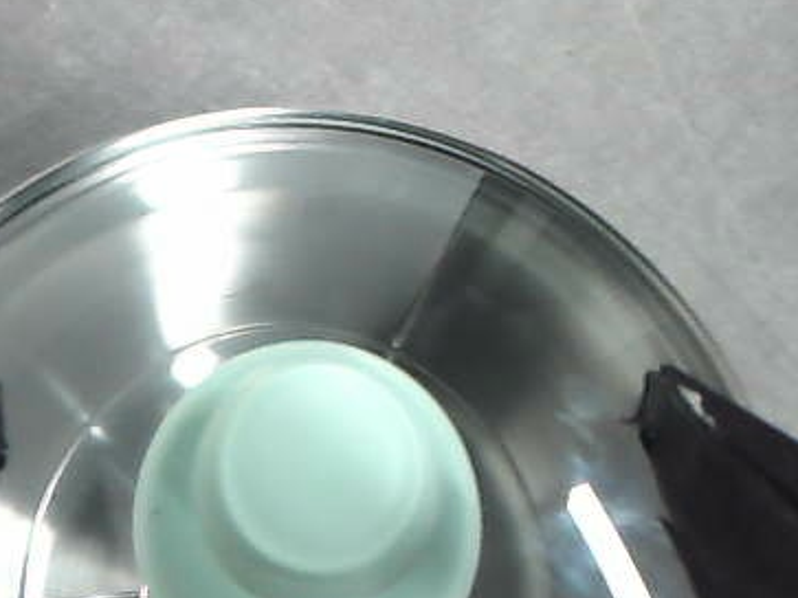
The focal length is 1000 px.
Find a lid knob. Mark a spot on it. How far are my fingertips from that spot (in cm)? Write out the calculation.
Where the fingertips would meet: at (332, 403), depth ≈ 12.3 cm
Lid knob: at (308, 517), depth ≈ 12.4 cm
Ahead = object depth − fingertip depth = 12.4 − 12.3 = 0.1 cm
Right of the fingertips ≈ -0.3 cm
Down from the fingertips ≈ 1.4 cm
Straight-line distance = √(ahead² + right² + down²) = √(0.1² + (-0.3)² + 1.4²) = 1.4 cm
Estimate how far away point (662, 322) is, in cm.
19.0
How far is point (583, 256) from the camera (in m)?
0.20
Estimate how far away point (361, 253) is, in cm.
21.9
